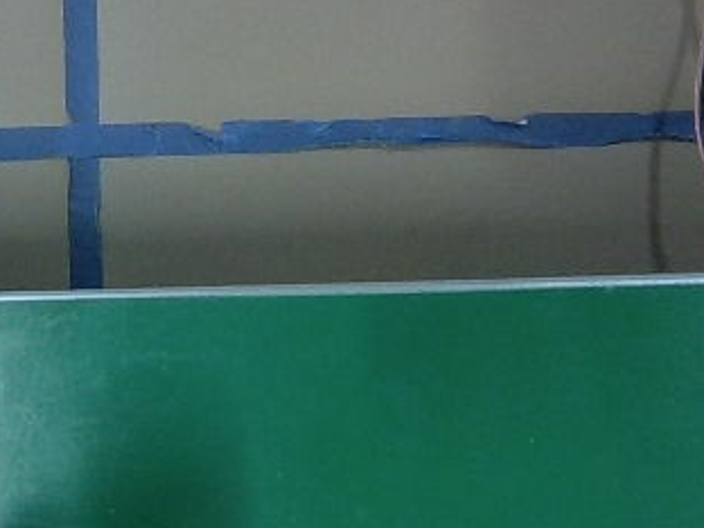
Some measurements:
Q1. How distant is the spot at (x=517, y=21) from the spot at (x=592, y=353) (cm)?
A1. distance from the spot at (x=592, y=353) to the spot at (x=517, y=21) is roughly 11.3 cm

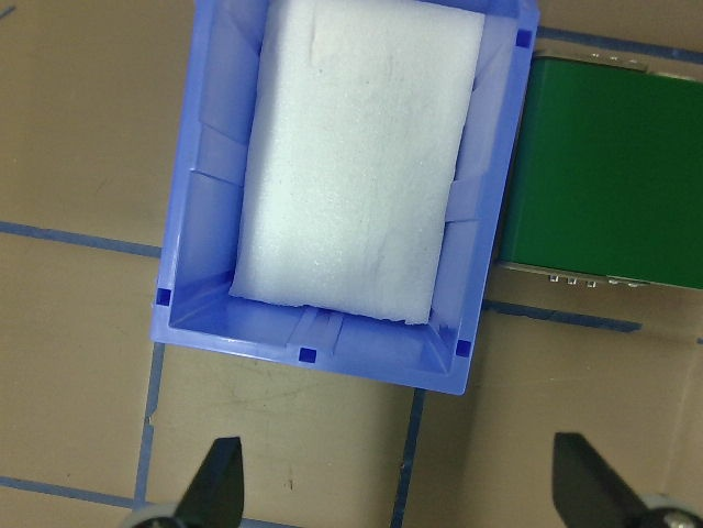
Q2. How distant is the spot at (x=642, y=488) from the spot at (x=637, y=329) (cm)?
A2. distance from the spot at (x=637, y=329) to the spot at (x=642, y=488) is roughly 14.9 cm

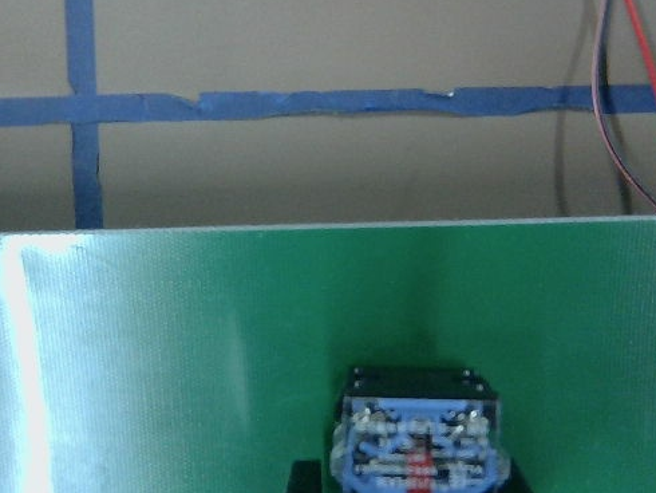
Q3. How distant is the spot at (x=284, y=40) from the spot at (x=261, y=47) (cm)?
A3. distance from the spot at (x=261, y=47) to the spot at (x=284, y=40) is roughly 0.8 cm

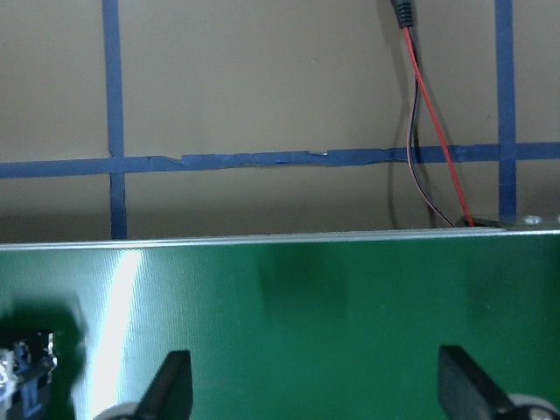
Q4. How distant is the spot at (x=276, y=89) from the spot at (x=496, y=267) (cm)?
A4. distance from the spot at (x=496, y=267) to the spot at (x=276, y=89) is roughly 15.4 cm

